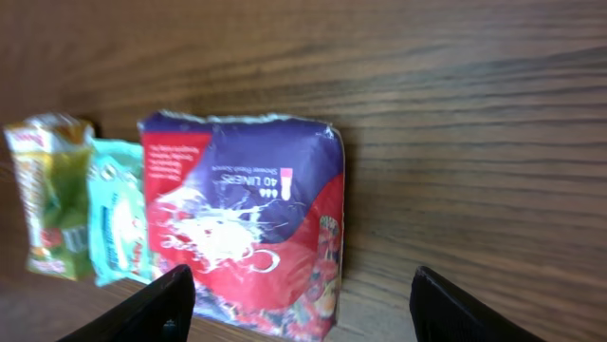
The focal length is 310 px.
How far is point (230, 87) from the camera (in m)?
0.226
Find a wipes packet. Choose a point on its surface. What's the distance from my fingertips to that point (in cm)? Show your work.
Where the fingertips would meet: at (300, 282), depth ~ 9.5 cm
Wipes packet: at (117, 218), depth ~ 24.0 cm
Forward = object depth - fingertip depth = 24.0 - 9.5 = 14.5 cm
Right of the fingertips ~ -14.4 cm
Down from the fingertips ~ 0.3 cm
Straight-line distance = sqrt(forward**2 + right**2 + down**2) = sqrt(14.5**2 + (-14.4)**2 + 0.3**2) = 20.4 cm
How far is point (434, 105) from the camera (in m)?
0.181
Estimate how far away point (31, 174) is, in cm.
24.0
